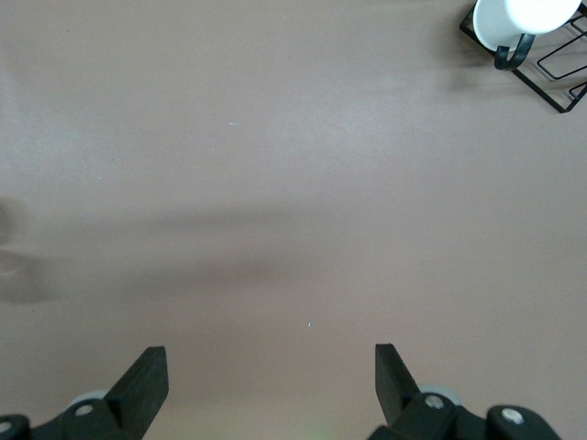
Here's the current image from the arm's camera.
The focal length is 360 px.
> How far off is the spot at <344, 301> from whoever took this picture (cm)?
62.4
> How far from the camera would you say the spot at <55, 247> is (cm)?
61.0
> What distance is the spot at <173, 60> from the camera at (cm)?
55.7
> How far does the spot at <344, 301> sit from the spot at <173, 60> (cm)?
48.7
